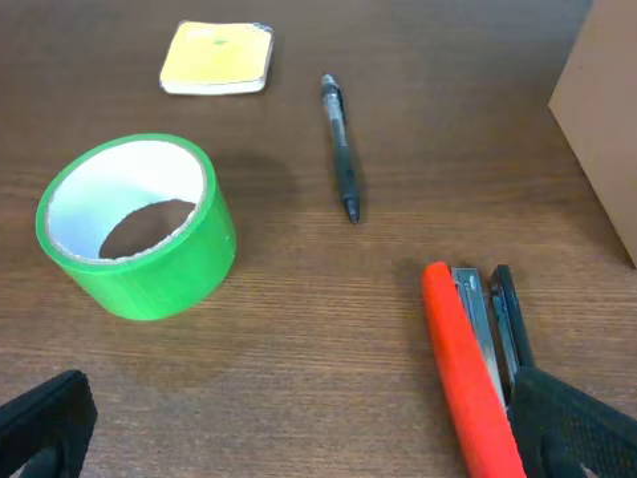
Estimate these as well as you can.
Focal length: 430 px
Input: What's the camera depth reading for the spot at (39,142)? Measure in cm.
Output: 31.2 cm
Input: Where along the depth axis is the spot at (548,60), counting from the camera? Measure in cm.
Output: 33.1 cm
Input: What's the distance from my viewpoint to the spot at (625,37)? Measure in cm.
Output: 22.1 cm
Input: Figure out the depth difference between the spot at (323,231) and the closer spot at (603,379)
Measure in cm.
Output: 5.6 cm
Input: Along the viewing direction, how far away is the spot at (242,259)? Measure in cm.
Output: 24.3 cm
